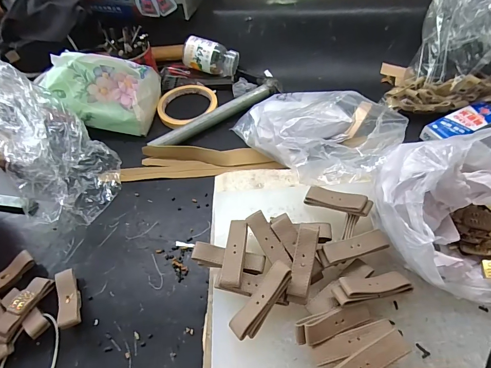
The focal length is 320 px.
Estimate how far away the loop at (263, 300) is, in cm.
26.3
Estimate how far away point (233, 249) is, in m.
0.283
